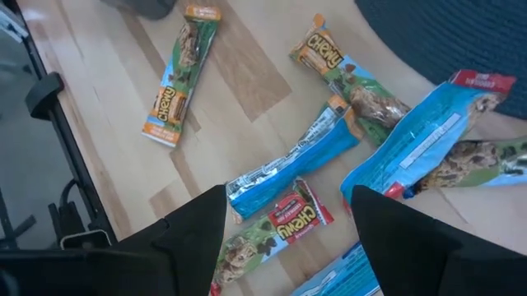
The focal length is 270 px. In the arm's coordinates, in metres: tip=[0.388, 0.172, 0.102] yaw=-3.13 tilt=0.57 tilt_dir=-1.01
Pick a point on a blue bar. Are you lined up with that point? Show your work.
Blue bar: pixel (292, 164)
Spot straight below the gripper: (322, 188)
Offset right in the picture: about -0.019 m
Offset up in the picture: about 0.018 m
Picture right, in the arm's axes = (cos(yaw), sin(yaw)) = (cos(-3.13), sin(-3.13)) = (-1.000, -0.012)
Picture up, in the arm's axes = (-sin(yaw), cos(yaw)) = (0.012, -1.000)
Move = offset right * picture right + offset up * picture up = -0.019 * (-1.000, -0.012) + 0.018 * (0.012, -1.000) = (0.019, -0.018) m
New position = tip + move = (0.388, 0.172) + (0.019, -0.018) = (0.407, 0.154) m
Length of the move = sqrt(0.019^2 + (-0.018)^2) = 0.026 m
Lined up (within 0.02 m)? 0.026 >= 0.02, so no
